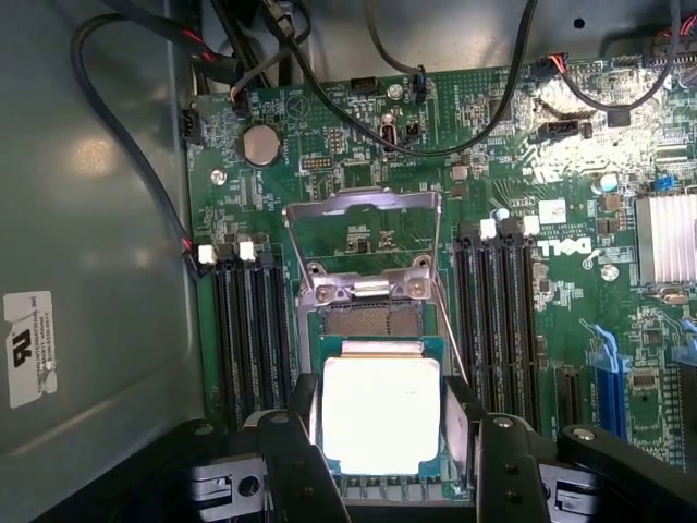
Is the spot at column 95, row 23 nearer to the point the photo was taken from than the motherboard near column 327, row 165? True or false?
=> true
Roughly how much farther back than the white paper label near column 29, row 347 is the spot at column 225, row 170, in cm?
=> roughly 10.6 cm
Please report the distance between the lens and the cpu near column 382, row 413. Give it in cm.
=> roughly 14.2 cm
